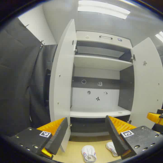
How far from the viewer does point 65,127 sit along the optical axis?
12.3 cm

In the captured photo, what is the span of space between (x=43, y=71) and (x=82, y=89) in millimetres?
633

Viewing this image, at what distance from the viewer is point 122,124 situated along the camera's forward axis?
8.9cm

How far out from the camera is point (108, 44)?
1.818 ft

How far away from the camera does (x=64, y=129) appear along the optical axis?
10.9cm

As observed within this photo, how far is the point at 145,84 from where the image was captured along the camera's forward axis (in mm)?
354

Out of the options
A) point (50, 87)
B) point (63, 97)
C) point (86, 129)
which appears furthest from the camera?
point (86, 129)

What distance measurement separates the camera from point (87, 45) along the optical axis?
25.00 inches

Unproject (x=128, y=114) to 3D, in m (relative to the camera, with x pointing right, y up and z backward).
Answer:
(0.374, -0.307, -0.435)

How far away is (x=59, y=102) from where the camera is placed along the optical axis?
250 millimetres

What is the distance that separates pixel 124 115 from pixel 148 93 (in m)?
0.359

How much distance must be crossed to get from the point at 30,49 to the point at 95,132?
1.360 meters

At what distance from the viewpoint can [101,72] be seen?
0.786m

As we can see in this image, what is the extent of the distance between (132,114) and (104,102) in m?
0.373

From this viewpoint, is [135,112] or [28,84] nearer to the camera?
[135,112]

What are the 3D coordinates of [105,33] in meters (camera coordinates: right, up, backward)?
(0.237, 0.572, -0.568)

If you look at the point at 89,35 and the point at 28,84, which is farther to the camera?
the point at 28,84
